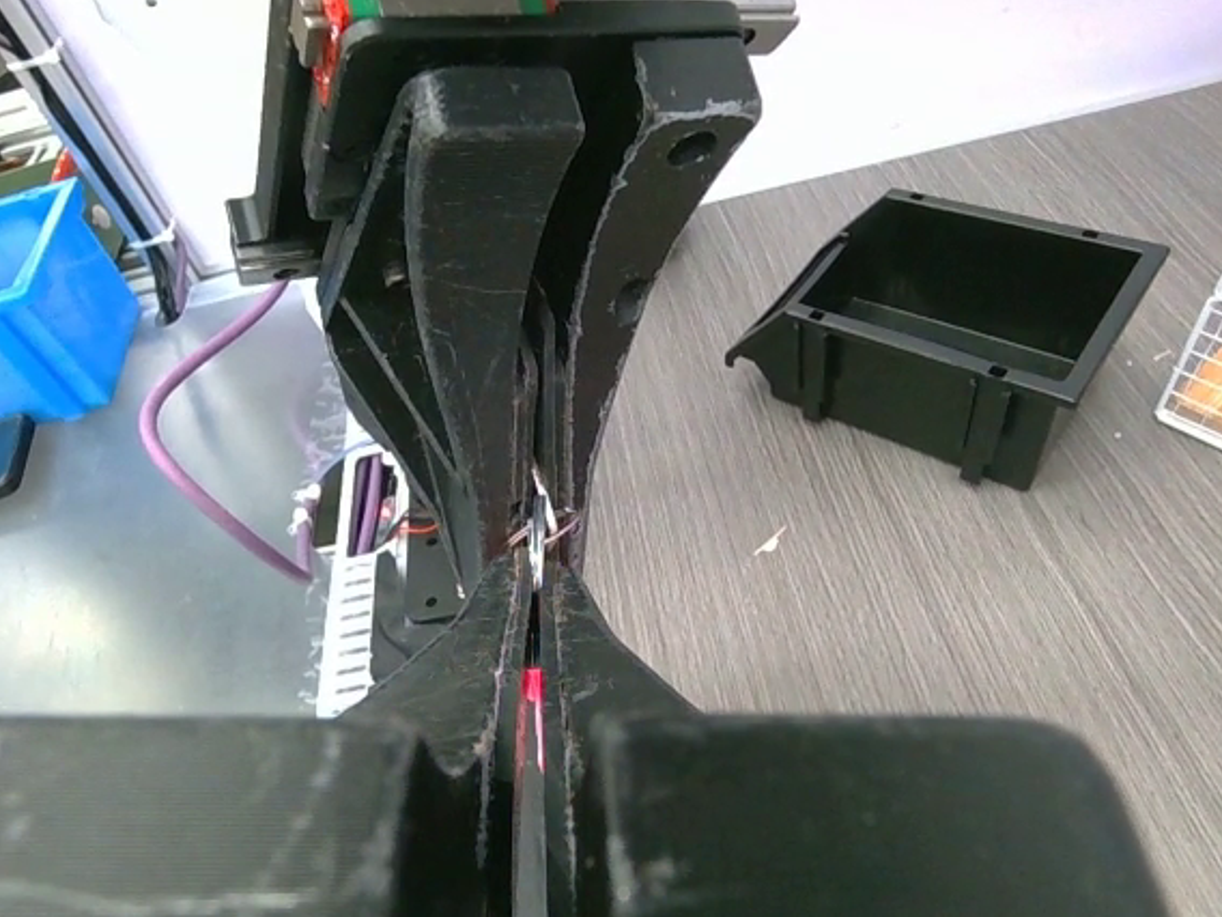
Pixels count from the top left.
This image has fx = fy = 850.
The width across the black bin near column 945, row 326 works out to 13 cm.
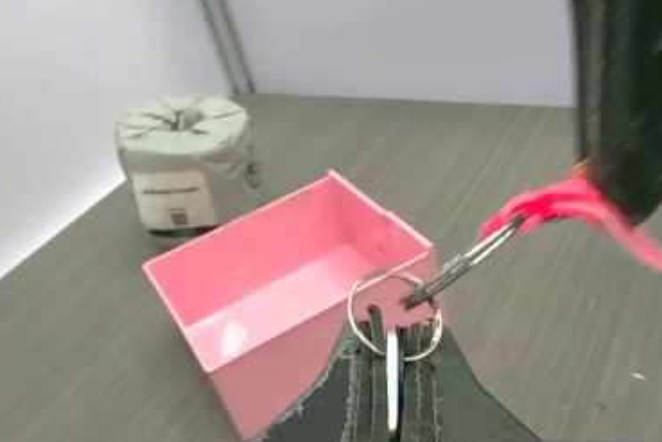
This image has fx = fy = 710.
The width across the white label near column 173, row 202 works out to 6 cm.
